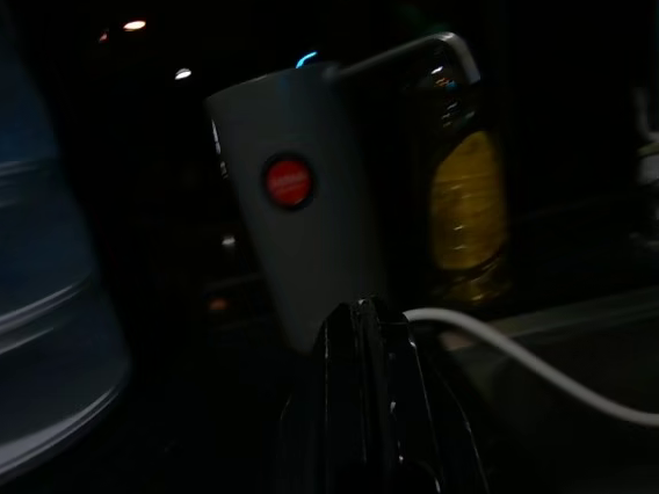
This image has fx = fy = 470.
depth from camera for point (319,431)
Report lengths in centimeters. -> 6.7 cm
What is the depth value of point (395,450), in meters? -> 0.063 m
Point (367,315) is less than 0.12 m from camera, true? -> yep
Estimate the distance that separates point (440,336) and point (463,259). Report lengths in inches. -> 3.2 in
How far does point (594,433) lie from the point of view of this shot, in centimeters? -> 41.3 cm
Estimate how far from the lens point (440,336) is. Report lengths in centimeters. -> 41.3 cm
